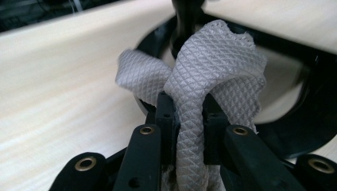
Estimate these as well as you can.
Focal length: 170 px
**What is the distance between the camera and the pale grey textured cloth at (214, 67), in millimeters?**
94 millimeters

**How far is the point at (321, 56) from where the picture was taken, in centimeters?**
24.2 centimeters

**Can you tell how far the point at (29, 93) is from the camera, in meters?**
0.218 meters

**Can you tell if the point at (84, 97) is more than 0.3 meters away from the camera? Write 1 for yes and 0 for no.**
0

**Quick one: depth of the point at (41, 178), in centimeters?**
15.6 centimeters

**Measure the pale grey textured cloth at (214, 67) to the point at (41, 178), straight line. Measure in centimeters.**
17.9 centimeters

